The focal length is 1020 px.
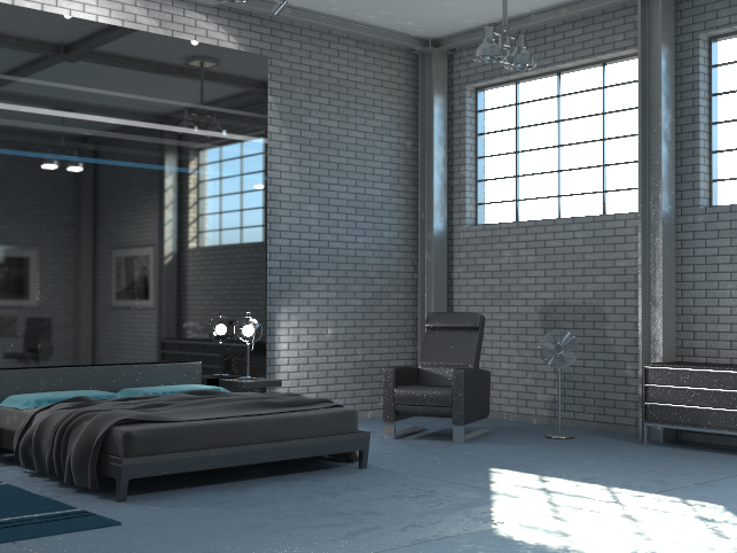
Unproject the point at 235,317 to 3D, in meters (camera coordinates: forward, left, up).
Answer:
(9.31, 1.21, -0.37)

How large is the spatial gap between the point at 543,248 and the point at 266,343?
2.86 meters

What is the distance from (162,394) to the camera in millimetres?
8082

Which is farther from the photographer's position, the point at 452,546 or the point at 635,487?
the point at 635,487

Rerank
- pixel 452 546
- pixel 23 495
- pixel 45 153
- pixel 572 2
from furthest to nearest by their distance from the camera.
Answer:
pixel 572 2 > pixel 45 153 > pixel 23 495 > pixel 452 546

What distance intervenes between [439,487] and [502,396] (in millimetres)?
3952

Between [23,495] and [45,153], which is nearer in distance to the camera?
[23,495]

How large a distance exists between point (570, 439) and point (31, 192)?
4.91 m

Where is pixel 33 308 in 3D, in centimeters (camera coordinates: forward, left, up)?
(810, 264, -25)

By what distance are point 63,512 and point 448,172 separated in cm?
638

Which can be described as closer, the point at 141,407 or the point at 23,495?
the point at 23,495

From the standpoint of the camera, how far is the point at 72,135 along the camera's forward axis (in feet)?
27.4

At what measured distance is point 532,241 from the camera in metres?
10.1

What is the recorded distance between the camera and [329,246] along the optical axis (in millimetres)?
10222

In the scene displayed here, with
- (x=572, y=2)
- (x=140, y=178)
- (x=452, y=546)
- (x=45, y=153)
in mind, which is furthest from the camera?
(x=572, y=2)

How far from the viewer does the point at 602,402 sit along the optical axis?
30.8 ft

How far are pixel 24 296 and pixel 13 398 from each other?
0.87 metres

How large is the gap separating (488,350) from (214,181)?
11.0ft

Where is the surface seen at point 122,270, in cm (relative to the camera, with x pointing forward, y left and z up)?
(860, 207, 5)

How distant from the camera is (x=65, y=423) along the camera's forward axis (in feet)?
21.4

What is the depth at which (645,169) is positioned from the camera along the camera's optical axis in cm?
881

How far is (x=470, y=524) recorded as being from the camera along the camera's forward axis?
17.6 ft

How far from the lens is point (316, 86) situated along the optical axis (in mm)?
10157
